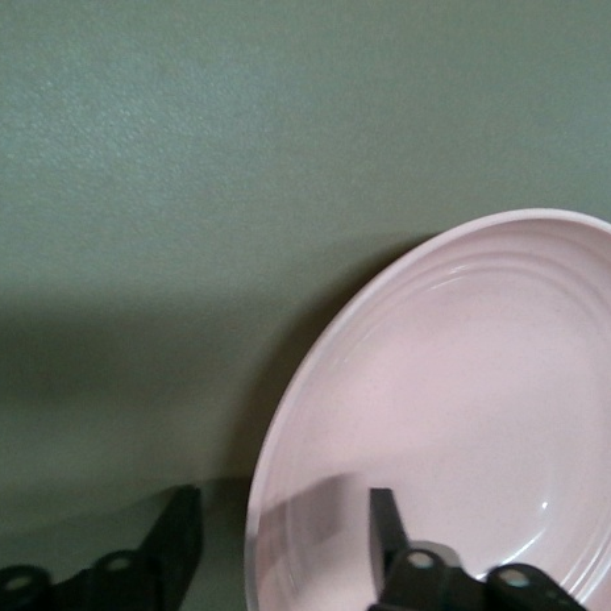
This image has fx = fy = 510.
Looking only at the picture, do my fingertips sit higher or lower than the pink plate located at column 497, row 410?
lower
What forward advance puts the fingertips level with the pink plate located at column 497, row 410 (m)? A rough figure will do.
0.03
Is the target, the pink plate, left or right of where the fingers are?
right
